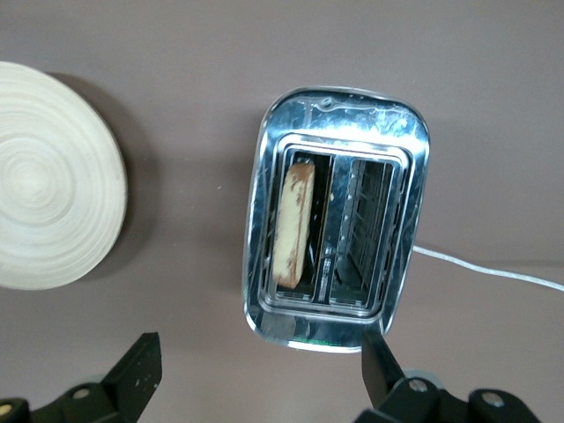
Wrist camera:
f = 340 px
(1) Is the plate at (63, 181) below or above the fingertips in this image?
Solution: The plate at (63, 181) appears above the fingertips in the image.
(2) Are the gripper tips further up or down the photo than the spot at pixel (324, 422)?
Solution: In the photo, the gripper tips appear further up.
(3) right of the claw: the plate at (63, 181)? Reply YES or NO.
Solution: NO.
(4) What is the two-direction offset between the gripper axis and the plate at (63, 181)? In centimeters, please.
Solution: Move the gripper 29.5 cm left and 6.8 cm up.
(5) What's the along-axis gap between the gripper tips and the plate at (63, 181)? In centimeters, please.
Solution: Around 32.3 cm forward.
